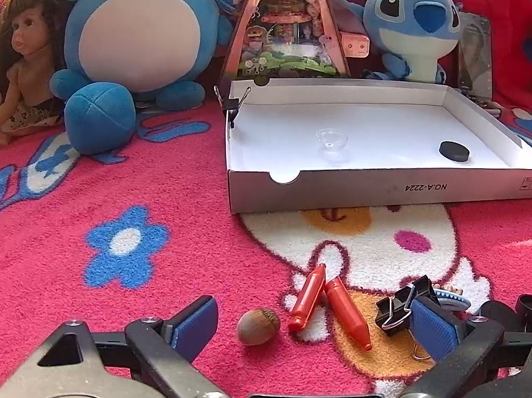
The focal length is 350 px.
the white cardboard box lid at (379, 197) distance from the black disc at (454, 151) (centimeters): 13.9
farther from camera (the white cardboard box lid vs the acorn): white cardboard box lid
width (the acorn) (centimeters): 2.2
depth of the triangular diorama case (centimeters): 39.2
